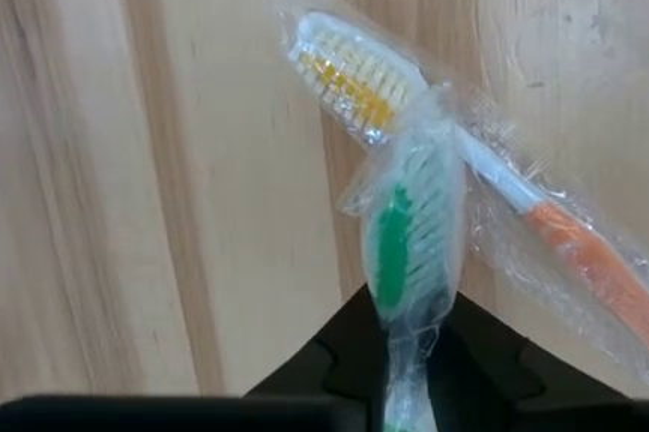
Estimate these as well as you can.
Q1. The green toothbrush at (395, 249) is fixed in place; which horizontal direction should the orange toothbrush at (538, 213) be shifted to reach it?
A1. left

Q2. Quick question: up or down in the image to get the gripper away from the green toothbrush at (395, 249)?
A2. down

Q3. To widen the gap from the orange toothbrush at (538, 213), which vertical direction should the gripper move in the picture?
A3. down

